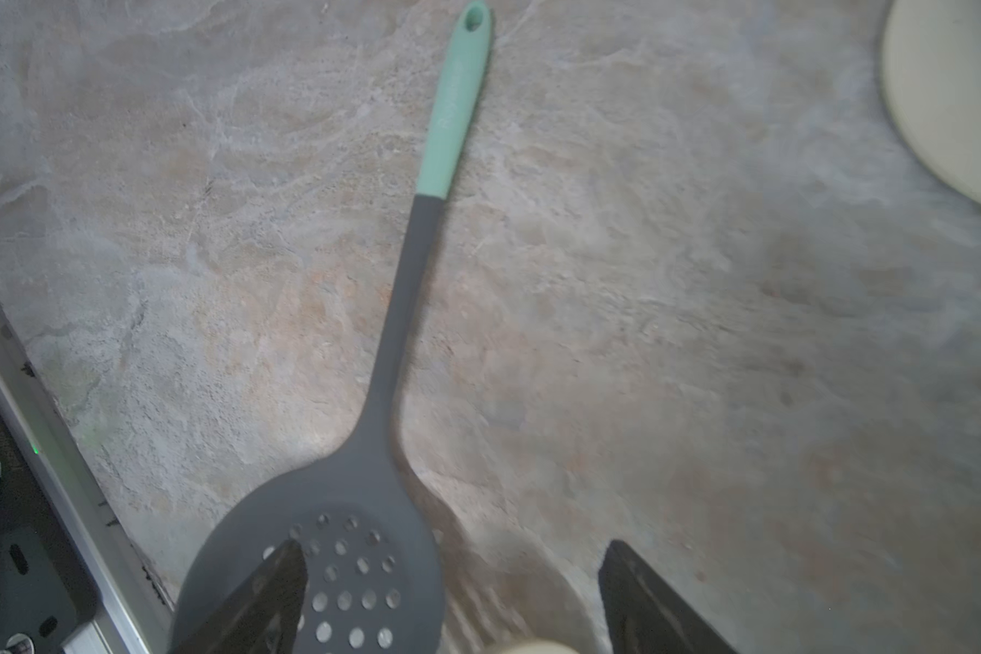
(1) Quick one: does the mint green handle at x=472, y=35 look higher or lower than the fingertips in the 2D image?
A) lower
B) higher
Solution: B
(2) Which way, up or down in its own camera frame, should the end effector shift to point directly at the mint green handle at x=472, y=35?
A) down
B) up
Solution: B
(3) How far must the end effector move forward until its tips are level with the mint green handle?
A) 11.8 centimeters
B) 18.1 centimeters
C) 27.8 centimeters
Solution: B
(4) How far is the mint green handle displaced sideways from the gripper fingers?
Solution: right 1.0 centimeters
